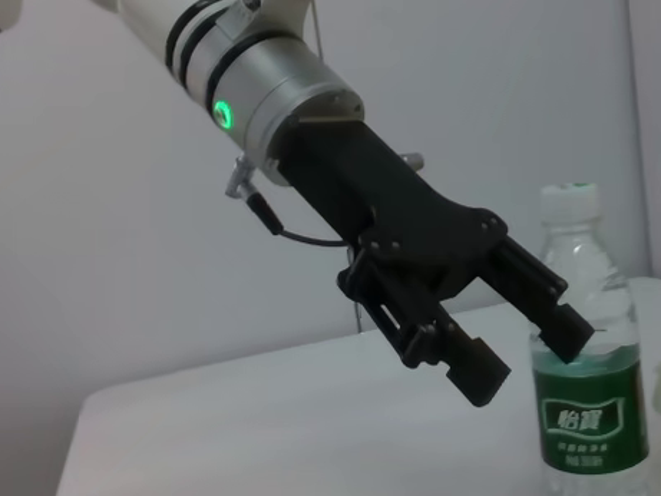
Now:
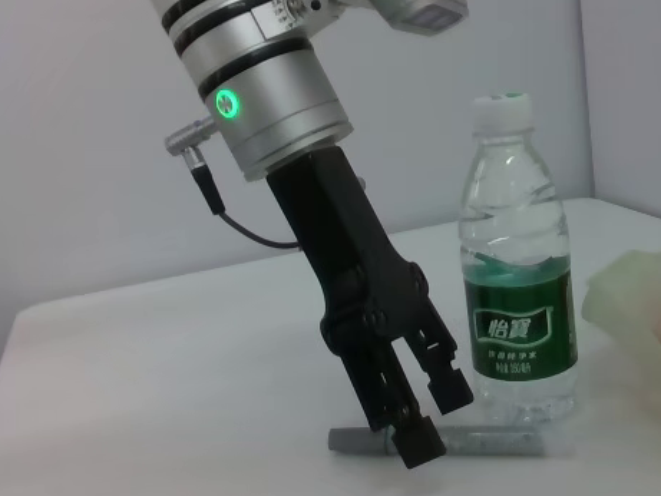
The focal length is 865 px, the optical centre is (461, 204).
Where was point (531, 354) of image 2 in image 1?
[602, 447]
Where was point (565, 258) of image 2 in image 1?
[635, 347]
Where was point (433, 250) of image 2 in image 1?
[493, 331]
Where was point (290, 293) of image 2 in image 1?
[352, 375]
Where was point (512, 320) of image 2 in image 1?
[582, 411]
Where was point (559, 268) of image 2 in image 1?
[630, 358]
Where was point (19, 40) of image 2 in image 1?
[98, 131]
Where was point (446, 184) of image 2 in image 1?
hidden
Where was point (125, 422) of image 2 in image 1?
out of view
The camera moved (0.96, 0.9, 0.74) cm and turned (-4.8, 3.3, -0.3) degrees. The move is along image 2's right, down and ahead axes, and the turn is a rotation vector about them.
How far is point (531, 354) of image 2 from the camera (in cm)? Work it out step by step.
In image 1: (602, 447)
Lens distortion: small
Corrected for the turn = (602, 447) rotated by (4.8, -3.3, 0.3) degrees = (548, 369)
Shift in x = 548 − 531 = 17 px
Pixels from centre = 548 − 461 = 87 px
Depth = (focal length × move right − pixels from centre × move ahead) ÷ shift = (865 × 0.96 − 87 × 0.74) ÷ 17 = (830.4 − 64.38) ÷ 17 = 766.02 ÷ 17 = 45.1 cm
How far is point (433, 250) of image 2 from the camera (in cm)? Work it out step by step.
In image 1: (493, 331)
Lens distortion: small
Corrected for the turn = (493, 331) rotated by (4.8, -3.3, 0.3) degrees = (443, 258)
Shift in x = 443 − 433 = 10 px
Pixels from centre = 443 − 461 = -18 px
Depth = (focal length × move right − pixels from centre × move ahead) ÷ shift = (865 × 0.96 − (-18) × 0.74) ÷ 10 = (830.4 − (-13.32)) ÷ 10 = 843.72 ÷ 10 = 84.4 cm
